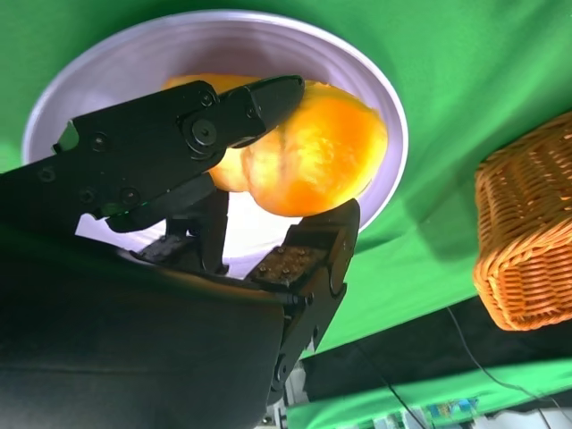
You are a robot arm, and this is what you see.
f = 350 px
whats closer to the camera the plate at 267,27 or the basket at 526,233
the plate

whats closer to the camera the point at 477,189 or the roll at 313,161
the roll at 313,161

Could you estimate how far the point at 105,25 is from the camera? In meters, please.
approx. 0.133 m

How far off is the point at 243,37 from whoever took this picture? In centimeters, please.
approx. 14.3 cm

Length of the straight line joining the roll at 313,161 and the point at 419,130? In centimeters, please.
approx. 11.9 cm

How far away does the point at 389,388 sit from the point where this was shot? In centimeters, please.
approx. 69.8 cm

